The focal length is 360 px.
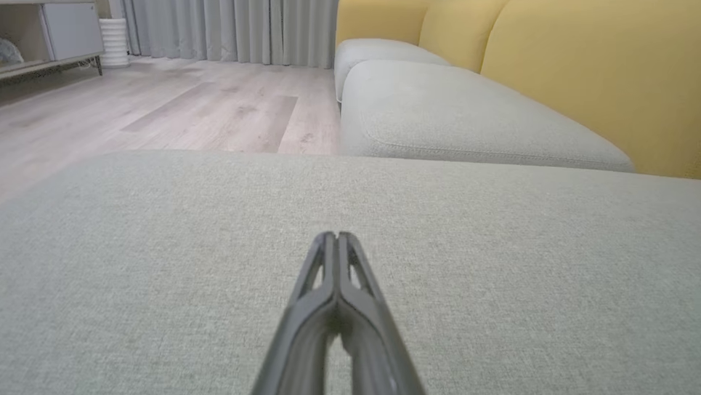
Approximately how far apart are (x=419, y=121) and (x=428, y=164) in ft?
0.893

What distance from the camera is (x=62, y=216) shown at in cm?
28.8

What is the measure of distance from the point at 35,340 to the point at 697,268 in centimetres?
46.2

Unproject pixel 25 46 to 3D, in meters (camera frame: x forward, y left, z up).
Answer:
(1.957, 1.902, 0.889)

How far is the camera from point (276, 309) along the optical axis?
0.691 feet

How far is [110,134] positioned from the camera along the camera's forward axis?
1463mm

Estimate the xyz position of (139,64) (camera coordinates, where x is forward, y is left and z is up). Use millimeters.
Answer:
(2959, 1801, 1137)

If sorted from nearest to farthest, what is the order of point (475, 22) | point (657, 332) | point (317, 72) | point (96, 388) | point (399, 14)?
point (96, 388) → point (657, 332) → point (475, 22) → point (399, 14) → point (317, 72)

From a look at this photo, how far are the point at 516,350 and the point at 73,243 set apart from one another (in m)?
0.313

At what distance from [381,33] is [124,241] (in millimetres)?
2731

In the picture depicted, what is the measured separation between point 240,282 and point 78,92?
8.110ft

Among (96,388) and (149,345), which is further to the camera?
(149,345)

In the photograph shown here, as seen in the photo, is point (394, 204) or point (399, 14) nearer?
point (394, 204)

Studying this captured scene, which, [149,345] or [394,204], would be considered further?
[394,204]

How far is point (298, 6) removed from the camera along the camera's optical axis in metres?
3.301

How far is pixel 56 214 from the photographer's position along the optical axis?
292mm

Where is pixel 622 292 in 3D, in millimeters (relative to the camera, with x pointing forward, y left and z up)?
(246, -189, -66)

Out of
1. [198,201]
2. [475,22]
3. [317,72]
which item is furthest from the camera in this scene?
[317,72]

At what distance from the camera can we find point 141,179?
0.358m

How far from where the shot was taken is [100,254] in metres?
0.244

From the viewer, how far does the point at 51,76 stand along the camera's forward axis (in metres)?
2.371

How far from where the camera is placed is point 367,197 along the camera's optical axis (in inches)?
13.44

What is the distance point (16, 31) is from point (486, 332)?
283.8 centimetres
